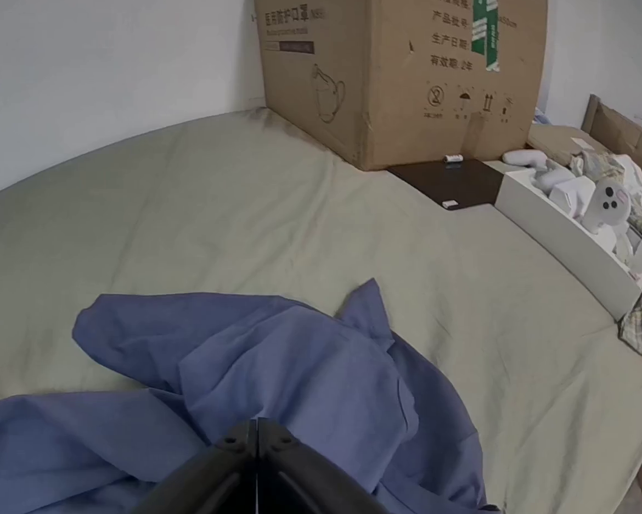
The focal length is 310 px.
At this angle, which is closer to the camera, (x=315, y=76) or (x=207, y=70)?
(x=315, y=76)

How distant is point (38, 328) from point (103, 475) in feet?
0.72

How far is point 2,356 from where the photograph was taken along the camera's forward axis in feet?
0.69

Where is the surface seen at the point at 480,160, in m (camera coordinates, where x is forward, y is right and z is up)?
(0.664, 0.378, 0.229)

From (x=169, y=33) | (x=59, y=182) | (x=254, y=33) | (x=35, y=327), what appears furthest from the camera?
(x=254, y=33)

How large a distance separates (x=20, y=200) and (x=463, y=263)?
3.108ft

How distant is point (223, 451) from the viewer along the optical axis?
0.244 feet

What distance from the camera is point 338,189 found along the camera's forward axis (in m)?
0.49

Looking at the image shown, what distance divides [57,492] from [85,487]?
0.083ft

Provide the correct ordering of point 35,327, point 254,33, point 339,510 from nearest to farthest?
point 339,510, point 35,327, point 254,33

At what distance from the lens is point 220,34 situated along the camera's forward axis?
2.513ft

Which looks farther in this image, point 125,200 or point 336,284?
point 125,200

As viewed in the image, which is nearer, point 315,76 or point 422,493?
point 422,493

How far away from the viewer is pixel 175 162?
1.927 feet

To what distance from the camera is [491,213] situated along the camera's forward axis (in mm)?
467

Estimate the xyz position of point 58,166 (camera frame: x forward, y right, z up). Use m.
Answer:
(0.680, -0.754, 0.305)

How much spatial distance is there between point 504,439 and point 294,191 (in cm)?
41.5

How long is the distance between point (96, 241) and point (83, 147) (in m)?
0.63

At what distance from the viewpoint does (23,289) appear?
294 mm

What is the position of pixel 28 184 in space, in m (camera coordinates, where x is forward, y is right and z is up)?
(0.603, -0.807, 0.245)

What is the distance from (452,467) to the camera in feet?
0.57

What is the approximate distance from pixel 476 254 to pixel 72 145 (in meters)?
1.06

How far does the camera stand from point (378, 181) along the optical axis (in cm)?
52.0
